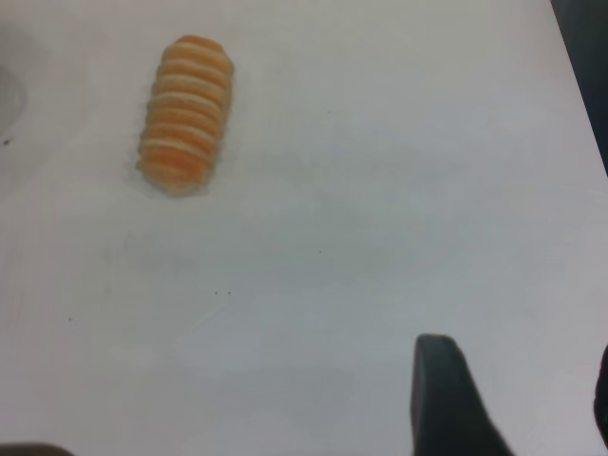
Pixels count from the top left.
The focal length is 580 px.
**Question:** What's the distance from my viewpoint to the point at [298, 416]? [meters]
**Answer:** The point at [298, 416] sits about 0.400 meters away.

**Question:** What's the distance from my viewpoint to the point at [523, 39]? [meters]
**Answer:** The point at [523, 39] sits about 0.560 meters away.

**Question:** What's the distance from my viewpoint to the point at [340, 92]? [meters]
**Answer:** The point at [340, 92] sits about 0.524 meters away.

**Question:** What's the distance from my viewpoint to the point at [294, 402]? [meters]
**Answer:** The point at [294, 402] sits about 0.404 meters away.

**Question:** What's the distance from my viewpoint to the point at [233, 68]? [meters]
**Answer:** The point at [233, 68] sits about 0.514 meters away.

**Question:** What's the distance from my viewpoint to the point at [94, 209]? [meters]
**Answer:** The point at [94, 209] sits about 0.463 meters away.

